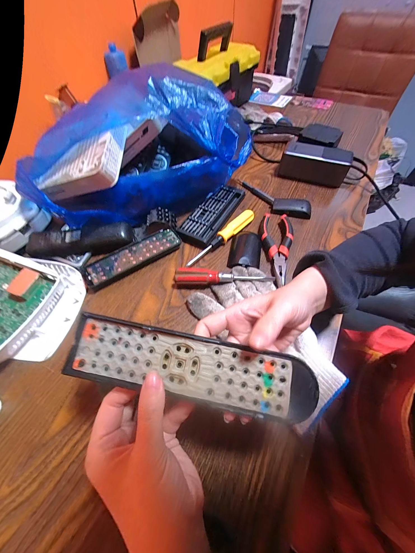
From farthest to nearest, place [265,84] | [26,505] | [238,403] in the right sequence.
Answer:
[265,84], [26,505], [238,403]

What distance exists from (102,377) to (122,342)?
29 millimetres

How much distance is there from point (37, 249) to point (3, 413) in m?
0.211

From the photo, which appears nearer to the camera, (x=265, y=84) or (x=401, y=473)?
(x=401, y=473)

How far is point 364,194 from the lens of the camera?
1.360 ft

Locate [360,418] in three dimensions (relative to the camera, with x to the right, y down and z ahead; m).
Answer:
(0.236, 0.219, 0.331)

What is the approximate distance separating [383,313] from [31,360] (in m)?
0.648

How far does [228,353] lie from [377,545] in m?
0.348

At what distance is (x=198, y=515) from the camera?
0.471ft

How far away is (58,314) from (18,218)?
177 mm

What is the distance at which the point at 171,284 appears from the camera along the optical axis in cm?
32.2

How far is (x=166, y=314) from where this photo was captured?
0.971 ft

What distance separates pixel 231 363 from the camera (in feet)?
0.553

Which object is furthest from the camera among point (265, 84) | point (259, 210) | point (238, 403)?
point (265, 84)

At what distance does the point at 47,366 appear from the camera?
0.846 ft

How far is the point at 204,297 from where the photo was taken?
297 mm

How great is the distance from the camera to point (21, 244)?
1.093ft

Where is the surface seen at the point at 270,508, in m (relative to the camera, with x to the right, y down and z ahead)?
(0.057, 0.208, 0.193)

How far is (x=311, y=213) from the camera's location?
0.390 meters

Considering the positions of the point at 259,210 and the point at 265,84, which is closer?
the point at 259,210

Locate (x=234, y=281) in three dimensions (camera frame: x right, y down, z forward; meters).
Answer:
(0.039, 0.007, 0.311)

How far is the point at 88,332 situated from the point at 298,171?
1.512ft
